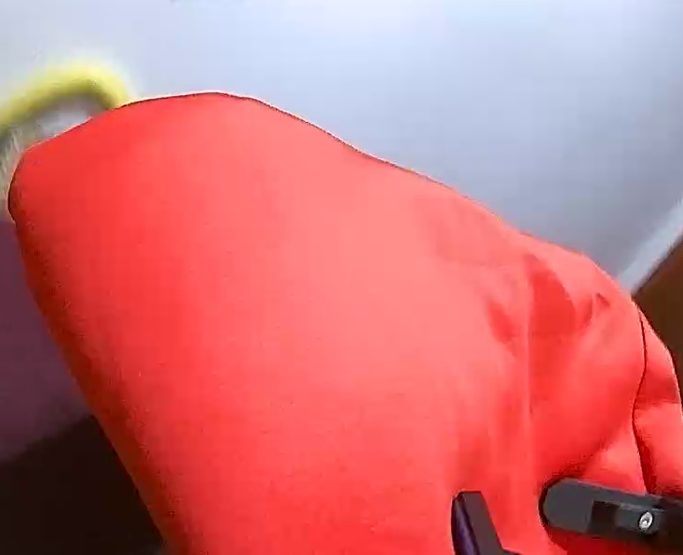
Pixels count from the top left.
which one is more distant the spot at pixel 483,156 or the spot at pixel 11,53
the spot at pixel 483,156

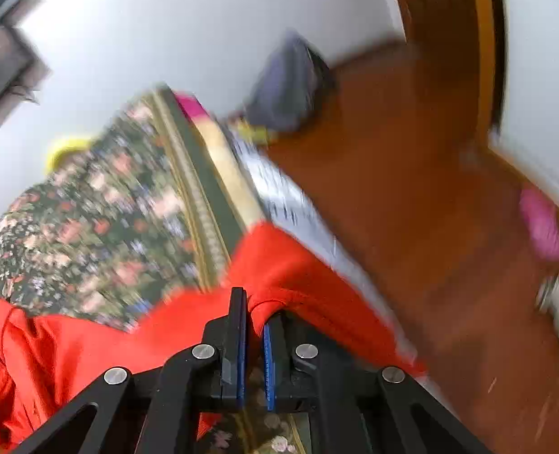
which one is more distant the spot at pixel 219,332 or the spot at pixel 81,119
the spot at pixel 81,119

